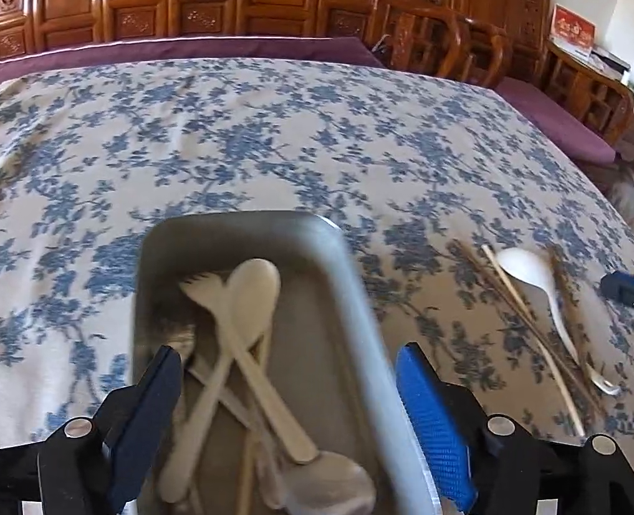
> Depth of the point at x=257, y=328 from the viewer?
approximately 22.9 centimetres
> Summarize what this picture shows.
A gripper is positioned over a gray metal tray of spoons and forks on a cloth-covered table, with more utensils lying to the right and carved wooden seating behind.
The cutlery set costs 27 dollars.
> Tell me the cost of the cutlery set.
The cutlery set costs 27 dollars.
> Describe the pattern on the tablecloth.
The tablecloth has a blue floral and leafy pattern on a whitish background.
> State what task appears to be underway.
The gripper seems to be sorting or moving utensils between the table and the tray.
